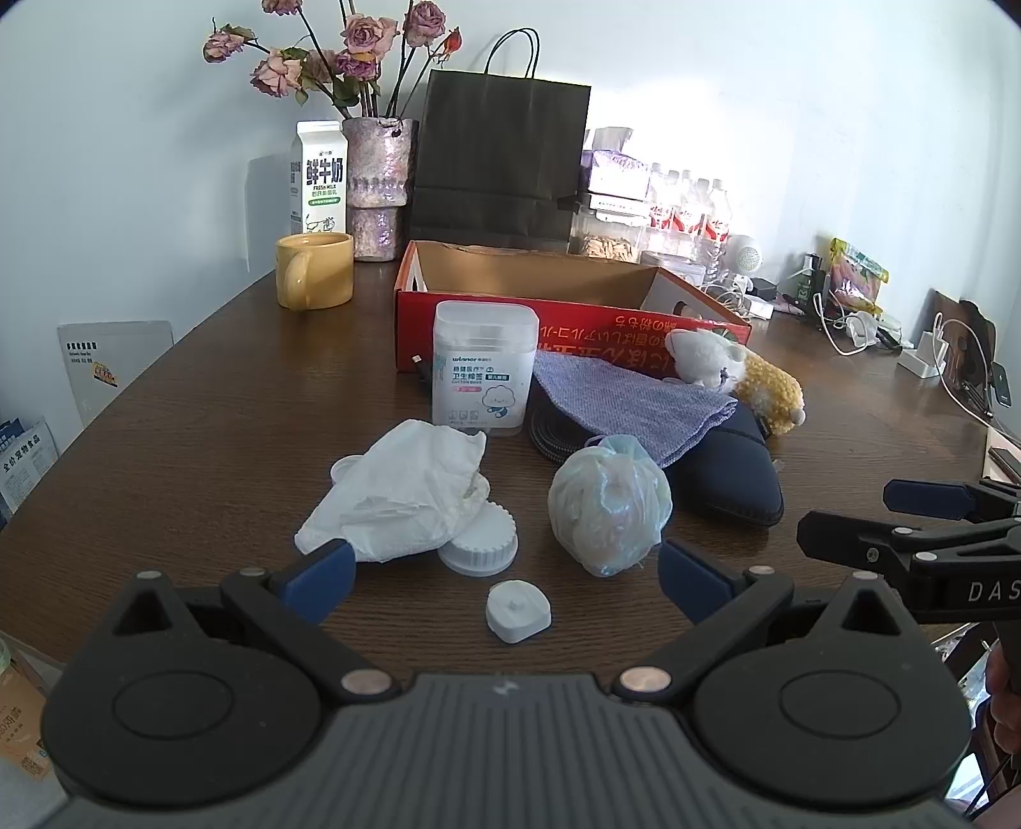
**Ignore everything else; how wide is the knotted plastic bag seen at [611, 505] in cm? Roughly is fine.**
6 cm

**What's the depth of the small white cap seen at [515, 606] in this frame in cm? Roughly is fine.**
20 cm

